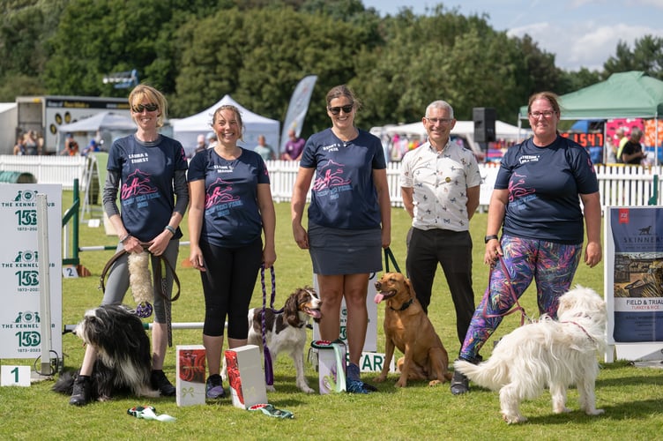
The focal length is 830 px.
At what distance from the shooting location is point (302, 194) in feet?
17.5

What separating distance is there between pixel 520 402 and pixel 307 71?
46.4 meters

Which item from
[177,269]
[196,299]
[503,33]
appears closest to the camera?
[196,299]

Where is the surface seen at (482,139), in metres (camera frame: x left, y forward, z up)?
(-3.75, 20.50, 2.00)

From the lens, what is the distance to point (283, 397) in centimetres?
525

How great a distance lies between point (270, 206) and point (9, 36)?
74.1 meters

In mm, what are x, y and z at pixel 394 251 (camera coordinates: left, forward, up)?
(-975, 12773, -484)

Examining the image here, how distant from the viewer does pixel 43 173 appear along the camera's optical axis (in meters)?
27.1

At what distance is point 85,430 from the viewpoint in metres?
4.49

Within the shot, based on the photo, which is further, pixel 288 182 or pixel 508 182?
pixel 288 182

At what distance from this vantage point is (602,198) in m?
17.4

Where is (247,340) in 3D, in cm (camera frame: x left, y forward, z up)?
(54, 533, -78)

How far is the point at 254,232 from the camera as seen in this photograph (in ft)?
16.6

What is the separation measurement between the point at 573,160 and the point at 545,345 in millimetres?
1148

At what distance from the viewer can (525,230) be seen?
495 centimetres

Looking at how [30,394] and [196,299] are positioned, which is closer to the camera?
[30,394]

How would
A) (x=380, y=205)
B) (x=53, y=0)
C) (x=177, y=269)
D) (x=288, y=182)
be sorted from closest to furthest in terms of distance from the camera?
(x=380, y=205) < (x=177, y=269) < (x=288, y=182) < (x=53, y=0)

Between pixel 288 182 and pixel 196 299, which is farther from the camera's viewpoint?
pixel 288 182

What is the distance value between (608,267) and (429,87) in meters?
41.0

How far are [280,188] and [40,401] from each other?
1710cm

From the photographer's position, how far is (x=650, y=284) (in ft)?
20.4

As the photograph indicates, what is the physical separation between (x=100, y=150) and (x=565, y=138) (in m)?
21.3

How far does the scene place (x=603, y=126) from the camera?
25.9m
